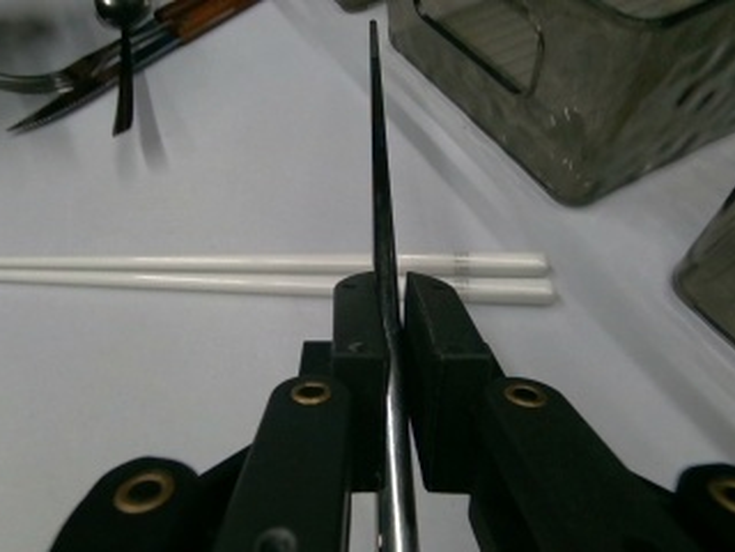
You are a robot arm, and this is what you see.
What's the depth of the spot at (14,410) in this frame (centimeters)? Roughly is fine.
17
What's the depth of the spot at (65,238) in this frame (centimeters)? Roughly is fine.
21
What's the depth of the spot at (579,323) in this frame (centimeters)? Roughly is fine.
18
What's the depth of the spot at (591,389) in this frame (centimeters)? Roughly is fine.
16
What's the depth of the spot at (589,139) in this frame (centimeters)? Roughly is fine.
18
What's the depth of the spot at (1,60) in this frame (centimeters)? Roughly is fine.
30
